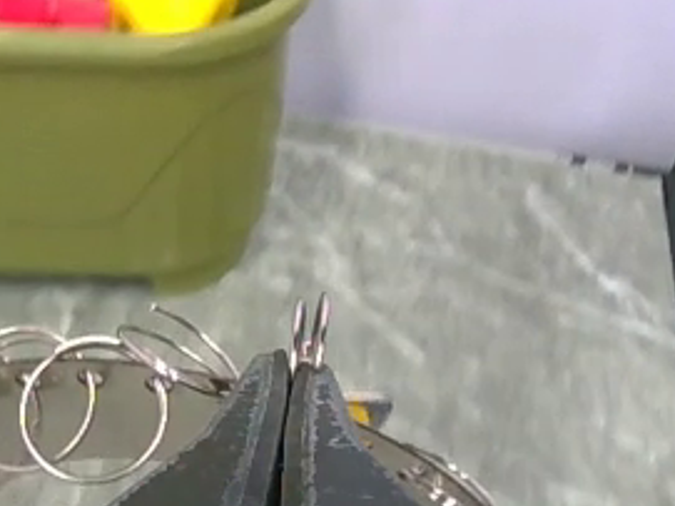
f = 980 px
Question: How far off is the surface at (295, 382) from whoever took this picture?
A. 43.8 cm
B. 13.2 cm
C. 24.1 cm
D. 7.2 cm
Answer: B

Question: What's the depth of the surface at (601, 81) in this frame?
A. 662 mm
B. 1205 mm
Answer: A

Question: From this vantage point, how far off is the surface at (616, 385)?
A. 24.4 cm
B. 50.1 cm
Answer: B

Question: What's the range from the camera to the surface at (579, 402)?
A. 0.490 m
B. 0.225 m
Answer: A

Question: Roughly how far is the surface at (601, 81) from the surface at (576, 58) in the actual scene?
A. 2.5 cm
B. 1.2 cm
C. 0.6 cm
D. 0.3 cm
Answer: A

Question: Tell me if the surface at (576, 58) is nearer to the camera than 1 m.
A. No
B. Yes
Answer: B

